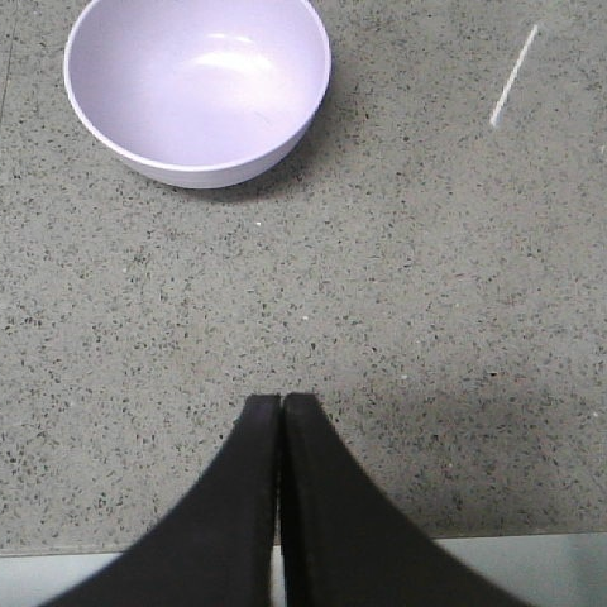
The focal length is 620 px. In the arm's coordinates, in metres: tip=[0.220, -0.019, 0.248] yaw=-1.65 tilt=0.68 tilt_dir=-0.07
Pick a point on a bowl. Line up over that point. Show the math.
Bowl: pixel (201, 91)
Spot straight below the gripper: (277, 465)
Offset right in the picture ≈ -0.048 m
Offset up in the picture ≈ 0.208 m
Picture right, in the arm's axes = (cos(yaw), sin(yaw)) = (cos(-1.65), sin(-1.65)) = (-0.079, -0.997)
Picture up, in the arm's axes = (-sin(yaw), cos(yaw)) = (0.997, -0.079)
Move = offset right * picture right + offset up * picture up = -0.048 * (-0.079, -0.997) + 0.208 * (0.997, -0.079) = (0.211, 0.031) m
New position = tip + move = (0.220, -0.019) + (0.211, 0.031) = (0.431, 0.012) m
Length of the move = sqrt(0.211^2 + 0.031^2) = 0.213 m
Already lined up (within 0.02 m)? 0.213 >= 0.02, so no
